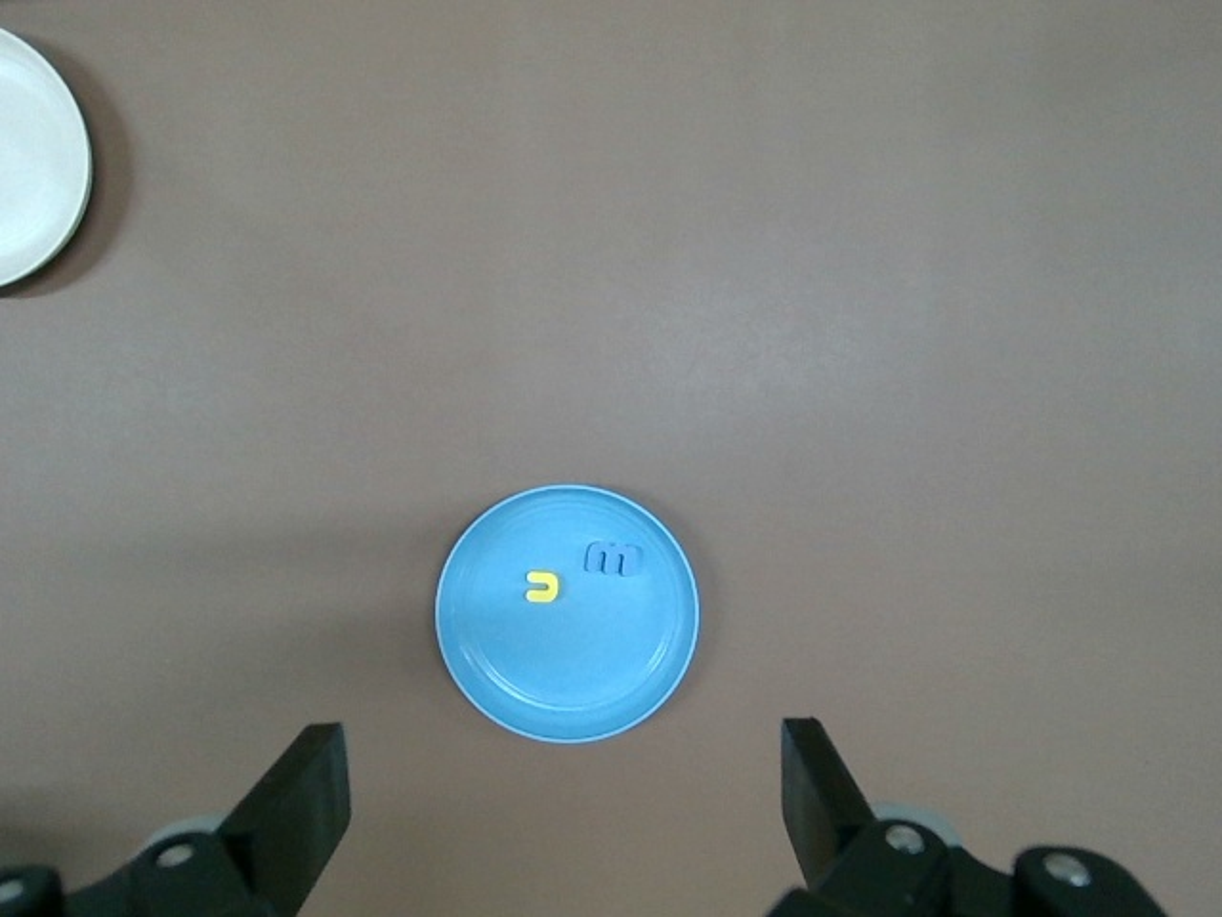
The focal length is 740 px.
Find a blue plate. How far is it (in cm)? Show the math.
Location: (566, 593)
Edge pixels: (436, 614), (697, 614)
Size in the image = 697 - 436 = 261 px
Physical size ≈ 19.8 cm
Distance = focal length * physical size / size in the image = 740 * 19.8 / 261 = 56.1 cm
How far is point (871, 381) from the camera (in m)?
0.571
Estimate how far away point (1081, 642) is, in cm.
58.1
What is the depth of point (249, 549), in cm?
57.7
